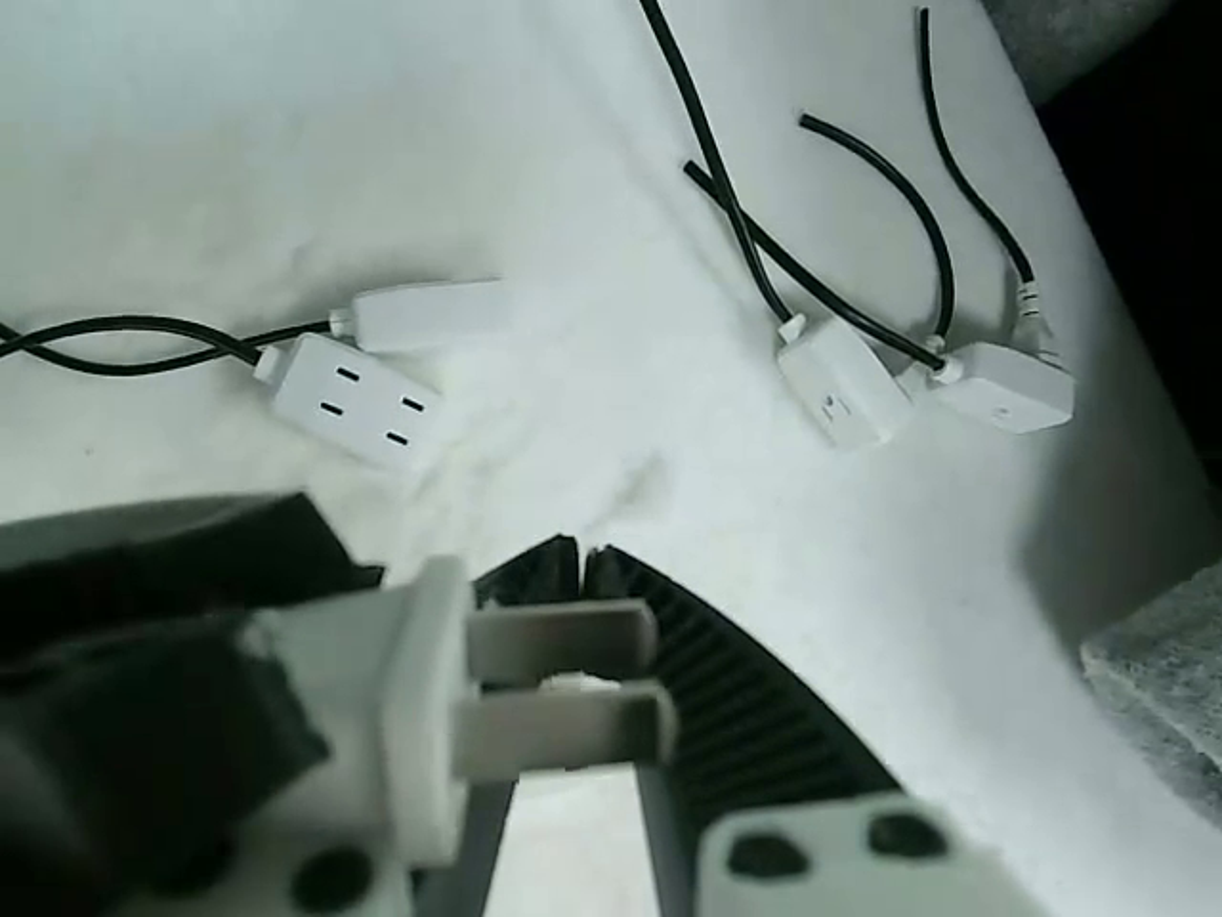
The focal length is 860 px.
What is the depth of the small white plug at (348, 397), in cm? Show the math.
Physical size ≈ 5.6 cm
Edges: (264, 356), (423, 435)
Apparent size = sqrt((423 - 264)^2 + (435 - 356)^2) = 178 px
Depth = focal length * physical size / apparent size = 860 * 5.6 / 178 = 27.1 cm
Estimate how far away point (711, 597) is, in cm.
31.2
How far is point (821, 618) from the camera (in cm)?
32.3
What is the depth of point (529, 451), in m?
0.302
